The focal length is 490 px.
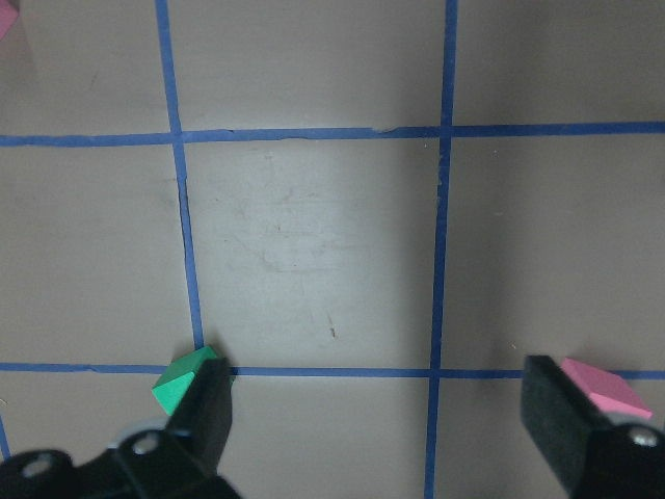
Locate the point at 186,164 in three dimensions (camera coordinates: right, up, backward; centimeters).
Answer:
(-14.0, 7.6, -44.1)

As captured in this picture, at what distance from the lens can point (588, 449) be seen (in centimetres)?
10.6

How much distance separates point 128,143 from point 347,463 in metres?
0.392

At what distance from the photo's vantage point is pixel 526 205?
43.5 centimetres

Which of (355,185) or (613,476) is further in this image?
(355,185)

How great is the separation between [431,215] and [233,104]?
0.661ft

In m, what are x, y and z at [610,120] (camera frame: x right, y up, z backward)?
(0.228, 0.108, -0.410)

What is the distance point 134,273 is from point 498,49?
0.389 m

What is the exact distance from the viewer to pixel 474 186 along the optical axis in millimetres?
432

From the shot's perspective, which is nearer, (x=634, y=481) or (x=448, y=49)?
(x=634, y=481)

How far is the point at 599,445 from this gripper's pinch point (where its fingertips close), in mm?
71

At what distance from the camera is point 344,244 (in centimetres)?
45.5

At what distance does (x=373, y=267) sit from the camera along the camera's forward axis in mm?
460

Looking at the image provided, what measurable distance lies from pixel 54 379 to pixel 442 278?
1.376ft

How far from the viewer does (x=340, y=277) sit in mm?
464

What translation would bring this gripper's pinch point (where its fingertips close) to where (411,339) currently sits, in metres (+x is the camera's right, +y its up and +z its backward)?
(0.058, -0.051, -0.319)

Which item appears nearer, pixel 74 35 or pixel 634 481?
pixel 634 481

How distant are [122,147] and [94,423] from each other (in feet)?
1.001

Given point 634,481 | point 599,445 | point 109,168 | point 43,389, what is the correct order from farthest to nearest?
point 43,389, point 109,168, point 599,445, point 634,481

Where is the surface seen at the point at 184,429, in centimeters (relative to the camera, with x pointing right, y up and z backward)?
(-3.5, -4.1, -10.8)

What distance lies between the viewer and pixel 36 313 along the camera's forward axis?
494 millimetres

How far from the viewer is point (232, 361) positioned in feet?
1.631

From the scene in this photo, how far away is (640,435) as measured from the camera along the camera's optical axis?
0.098m

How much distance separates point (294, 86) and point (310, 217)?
11.5 centimetres

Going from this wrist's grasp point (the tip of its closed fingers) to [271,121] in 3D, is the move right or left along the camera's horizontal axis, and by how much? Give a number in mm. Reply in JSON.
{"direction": "left", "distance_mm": 72}

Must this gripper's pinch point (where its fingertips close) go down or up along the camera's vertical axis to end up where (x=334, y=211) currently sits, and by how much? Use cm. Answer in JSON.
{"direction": "up", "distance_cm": 7.2}

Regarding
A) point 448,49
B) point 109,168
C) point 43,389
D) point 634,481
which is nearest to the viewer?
point 634,481
